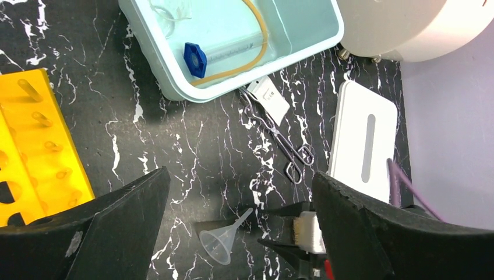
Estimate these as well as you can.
Q: Measure the gap from the fingertips to the tan tube @ <259, 55>.
A: approx. 0.377 meters
Q: Tell me the sideways distance I'd have to cover to line up with the small white tag @ <269, 96>.
A: right: 0.053 meters
Q: Determine whether the blue cap @ <195, 59> is positioned to the right of the gripper in the frame.
A: no
